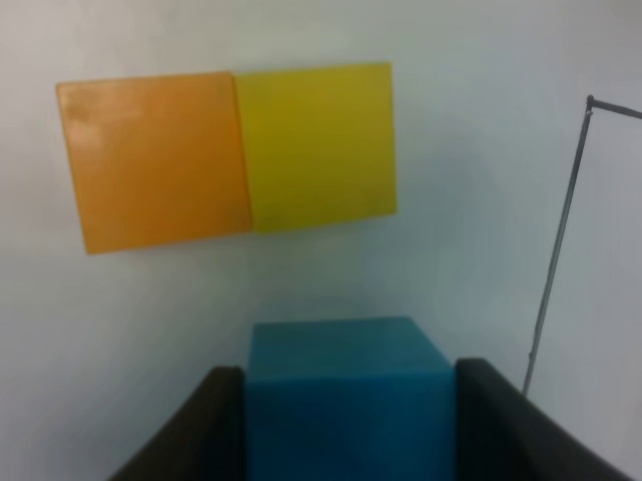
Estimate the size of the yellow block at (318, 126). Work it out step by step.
Real size ≈ 3.9 cm
Edges: (313, 70), (328, 222)
Size in pixels = √((328 − 313)² + (222 − 70)²) = 153 px
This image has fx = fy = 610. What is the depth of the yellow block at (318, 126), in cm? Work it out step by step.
Distance = focal length × real size / size in pixels = 610 × 3.9 / 153 = 15.5 cm
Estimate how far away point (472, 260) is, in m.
0.21
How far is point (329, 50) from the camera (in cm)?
18.8
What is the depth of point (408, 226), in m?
0.21
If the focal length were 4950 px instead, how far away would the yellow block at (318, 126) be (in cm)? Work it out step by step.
Distance = focal length × real size / size in pixels = 4950 × 3.9 / 153 = 126.2 cm
